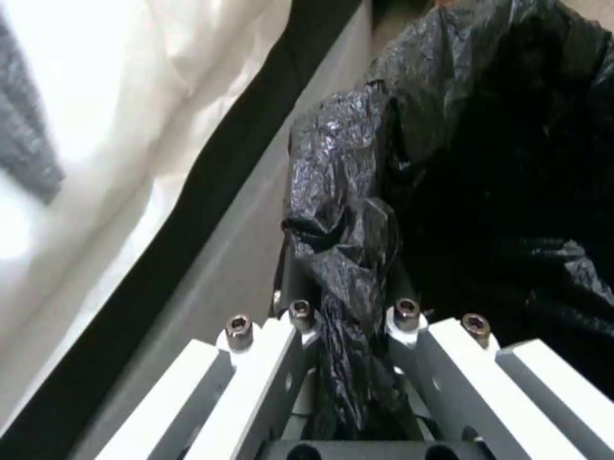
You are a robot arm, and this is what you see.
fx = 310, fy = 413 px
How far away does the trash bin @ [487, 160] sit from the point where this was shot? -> 170 millimetres or so.
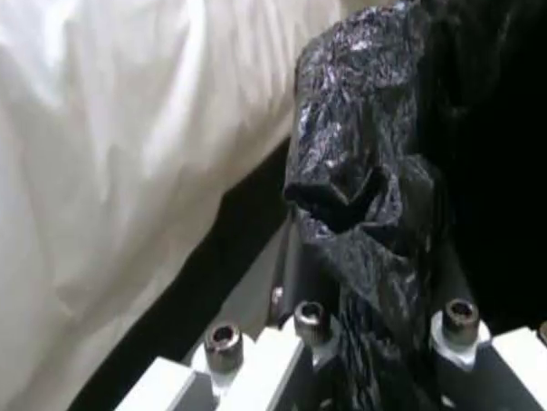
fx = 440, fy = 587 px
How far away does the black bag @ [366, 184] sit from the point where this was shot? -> 105 millimetres or so.
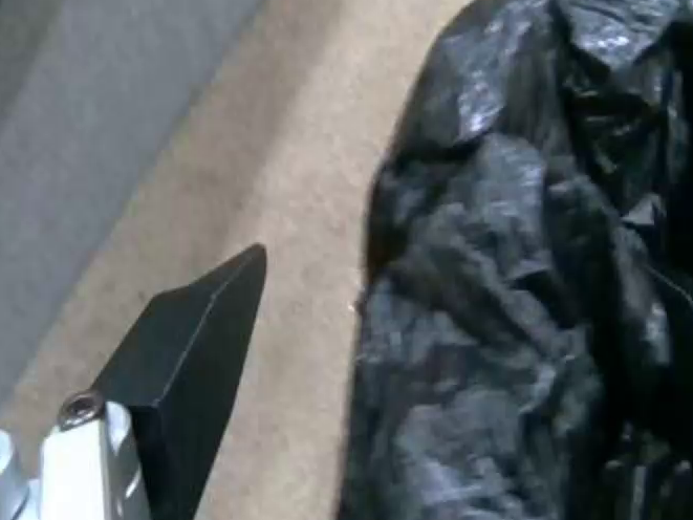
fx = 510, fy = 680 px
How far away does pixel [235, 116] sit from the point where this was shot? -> 466 millimetres or so.
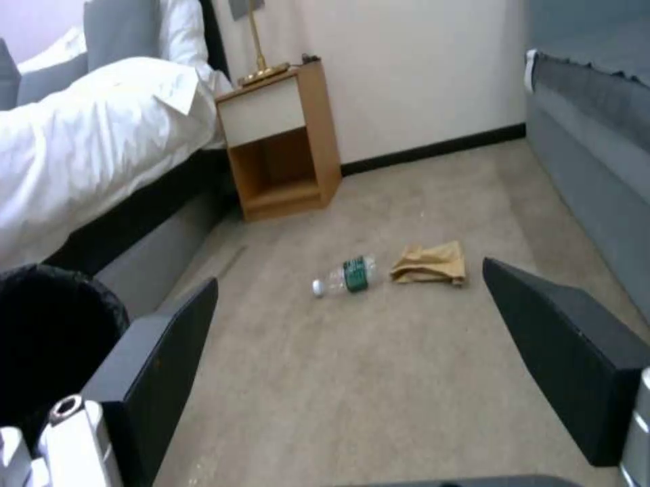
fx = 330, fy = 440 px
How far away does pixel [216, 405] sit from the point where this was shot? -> 709 millimetres or so.
